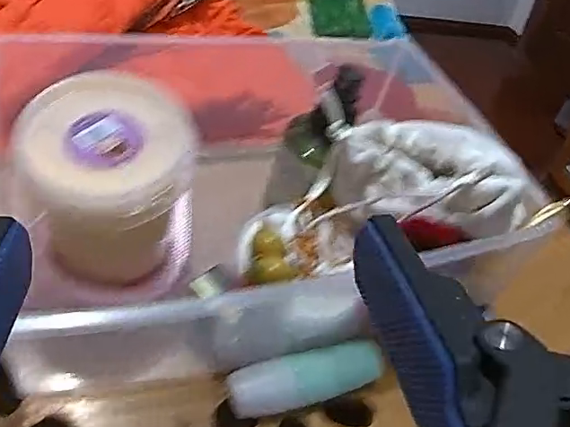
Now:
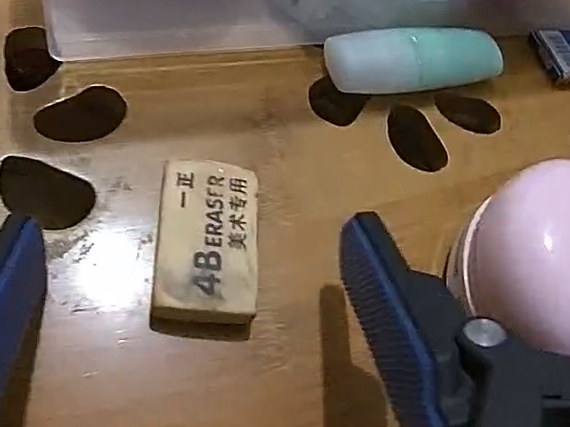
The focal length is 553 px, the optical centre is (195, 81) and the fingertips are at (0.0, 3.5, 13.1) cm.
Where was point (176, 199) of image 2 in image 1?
out of view
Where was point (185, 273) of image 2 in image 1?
out of view
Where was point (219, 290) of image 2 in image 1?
out of view
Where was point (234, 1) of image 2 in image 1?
[159, 345]
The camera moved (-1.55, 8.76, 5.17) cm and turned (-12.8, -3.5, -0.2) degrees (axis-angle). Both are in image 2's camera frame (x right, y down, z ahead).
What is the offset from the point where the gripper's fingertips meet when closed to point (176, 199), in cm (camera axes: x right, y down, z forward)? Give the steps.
Match in image 1: out of view, so can't triangulate
Estimated depth ≈ 12.9 cm
Right of the camera = (x − centre x) × depth ÷ focal length = (176 − 195) × 12.9 ÷ 553 = -0.4 cm
Down from the camera = (y − centre y) × depth ÷ focal length = (199 − 81) × 12.9 ÷ 553 = 2.8 cm
From the fingertips = (right, down, depth) − fingertips = (-0.4, 2.8, 12.9) − (0.0, 3.5, 13.1) = (-0.4, -0.7, -0.2) cm
Between the fingers? yes
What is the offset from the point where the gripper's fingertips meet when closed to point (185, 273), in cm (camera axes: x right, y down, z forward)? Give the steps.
Match in image 1: out of view, so can't triangulate
Estimated depth ≈ 11.7 cm
Right of the camera = (x − centre x) × depth ÷ focal length = (185 − 195) × 11.7 ÷ 553 = -0.2 cm
Down from the camera = (y − centre y) × depth ÷ focal length = (273 − 81) × 11.7 ÷ 553 = 4.1 cm
From the fingertips = (right, down, depth) − fingertips = (-0.2, 4.1, 11.7) − (0.0, 3.5, 13.1) = (-0.2, 0.6, -1.4) cm
Between the fingers? yes
